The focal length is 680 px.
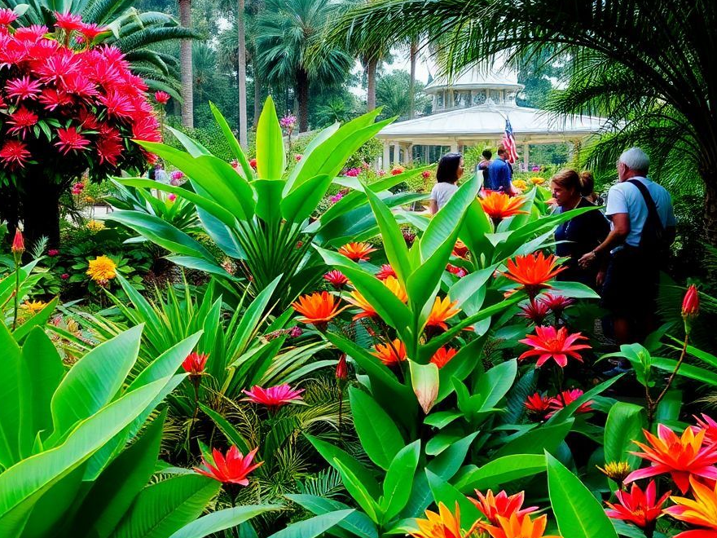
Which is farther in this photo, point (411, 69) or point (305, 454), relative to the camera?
point (411, 69)

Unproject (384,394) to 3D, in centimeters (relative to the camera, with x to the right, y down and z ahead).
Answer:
(6, 31, 171)

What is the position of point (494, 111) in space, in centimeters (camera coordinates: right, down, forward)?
(503, -591, 2592)

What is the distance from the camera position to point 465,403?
1.60 m

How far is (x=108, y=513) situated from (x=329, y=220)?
2.29 meters

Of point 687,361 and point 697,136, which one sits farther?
point 697,136

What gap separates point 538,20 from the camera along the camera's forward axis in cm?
456

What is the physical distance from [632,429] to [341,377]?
67 centimetres

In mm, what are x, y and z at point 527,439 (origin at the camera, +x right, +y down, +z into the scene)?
(382, 389, 1604)

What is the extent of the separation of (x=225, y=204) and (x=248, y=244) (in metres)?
0.22

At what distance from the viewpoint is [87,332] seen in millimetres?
2564

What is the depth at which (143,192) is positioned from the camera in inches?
203

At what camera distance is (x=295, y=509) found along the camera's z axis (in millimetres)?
1531

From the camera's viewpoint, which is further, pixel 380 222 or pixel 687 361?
pixel 687 361

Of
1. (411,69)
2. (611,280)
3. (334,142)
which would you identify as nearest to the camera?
(334,142)

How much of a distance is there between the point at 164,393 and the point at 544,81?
55701 mm

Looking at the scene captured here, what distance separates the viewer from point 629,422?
1.57 metres

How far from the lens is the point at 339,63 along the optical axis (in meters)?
32.5

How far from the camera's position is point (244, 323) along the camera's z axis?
7.67 feet

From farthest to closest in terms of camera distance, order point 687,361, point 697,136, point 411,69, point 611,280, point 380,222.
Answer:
point 411,69 > point 697,136 > point 611,280 > point 687,361 > point 380,222

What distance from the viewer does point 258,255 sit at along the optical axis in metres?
3.13

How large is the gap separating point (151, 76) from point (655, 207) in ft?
52.5

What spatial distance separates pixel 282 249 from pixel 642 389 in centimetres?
159
